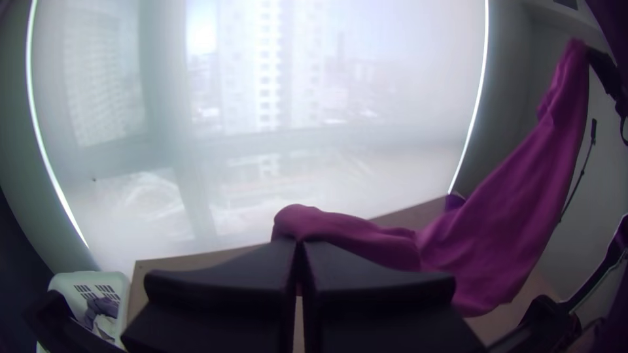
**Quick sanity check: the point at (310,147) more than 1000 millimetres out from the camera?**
no

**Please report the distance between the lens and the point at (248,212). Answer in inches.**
30.6 inches

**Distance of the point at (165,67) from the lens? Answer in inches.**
18.2 inches

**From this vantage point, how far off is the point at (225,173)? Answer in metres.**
0.676 metres

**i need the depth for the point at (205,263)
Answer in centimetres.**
52.5 centimetres

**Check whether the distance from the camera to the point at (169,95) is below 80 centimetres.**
yes

